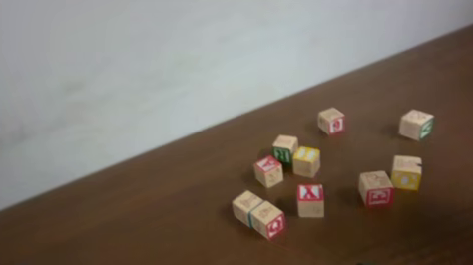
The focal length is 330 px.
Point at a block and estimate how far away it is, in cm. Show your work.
Position in the image: (416, 122)
Endpoints: (400, 120), (431, 129)
Size in pixels = √((431 - 400)² + (129 - 120)²) = 32 px
Physical size ≈ 4.5 cm
Depth = focal length × physical size / size in pixels = 330 × 4.5 / 32 = 46.4 cm
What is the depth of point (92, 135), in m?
0.595
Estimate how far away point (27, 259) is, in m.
0.494
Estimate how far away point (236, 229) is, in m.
0.435
